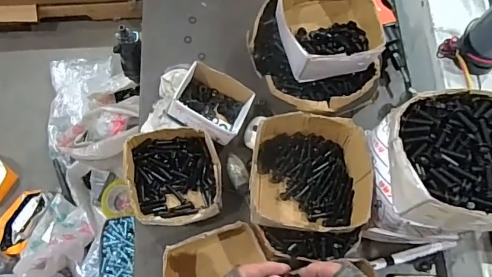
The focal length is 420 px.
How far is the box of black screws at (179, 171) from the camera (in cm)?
68.6
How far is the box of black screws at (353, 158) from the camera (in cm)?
59.3
